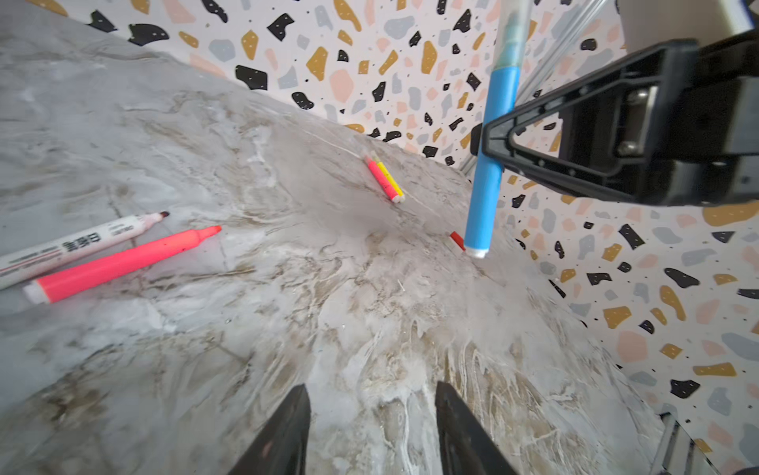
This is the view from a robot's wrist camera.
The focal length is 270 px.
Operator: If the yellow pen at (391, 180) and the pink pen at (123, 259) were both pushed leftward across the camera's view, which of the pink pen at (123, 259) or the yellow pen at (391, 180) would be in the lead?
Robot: the pink pen
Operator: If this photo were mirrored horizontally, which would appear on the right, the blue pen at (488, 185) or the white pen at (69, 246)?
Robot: the white pen
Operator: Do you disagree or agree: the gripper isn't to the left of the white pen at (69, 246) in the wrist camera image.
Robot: agree
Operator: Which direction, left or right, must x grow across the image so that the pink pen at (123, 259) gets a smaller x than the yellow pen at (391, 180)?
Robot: right
